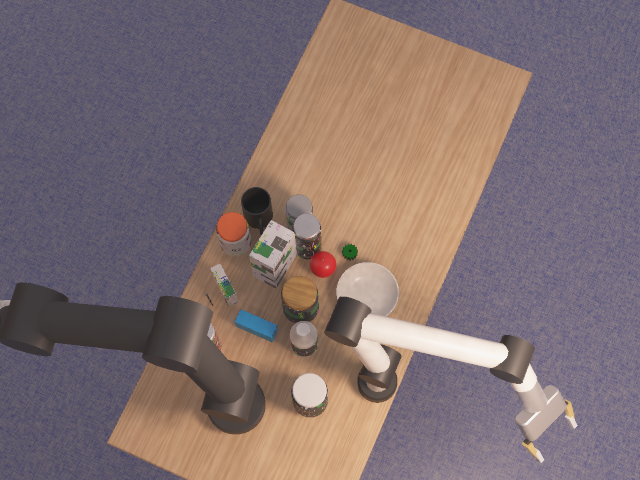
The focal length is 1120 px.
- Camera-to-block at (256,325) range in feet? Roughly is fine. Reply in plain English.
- The depth is 8 ft.
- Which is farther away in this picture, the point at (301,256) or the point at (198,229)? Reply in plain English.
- the point at (198,229)
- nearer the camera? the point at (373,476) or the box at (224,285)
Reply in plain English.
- Closer: the box at (224,285)
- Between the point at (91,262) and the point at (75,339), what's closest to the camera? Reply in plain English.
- the point at (75,339)
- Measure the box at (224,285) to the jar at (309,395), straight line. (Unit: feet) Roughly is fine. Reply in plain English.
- My estimate is 1 ft.
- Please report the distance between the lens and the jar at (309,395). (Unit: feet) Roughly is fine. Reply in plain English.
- I'd say 8 ft.
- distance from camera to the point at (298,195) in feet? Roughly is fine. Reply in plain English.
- Somewhere near 9 ft.
